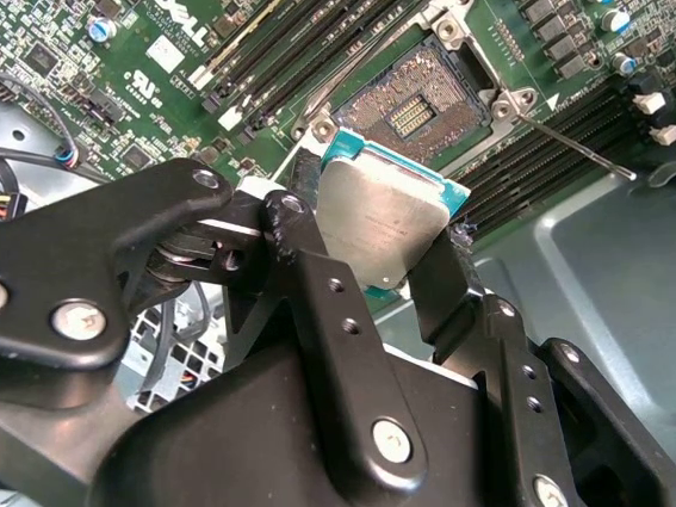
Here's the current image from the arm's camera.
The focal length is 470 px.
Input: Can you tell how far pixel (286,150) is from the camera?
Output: about 0.237 meters
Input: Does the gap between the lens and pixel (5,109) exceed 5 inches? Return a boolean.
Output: true
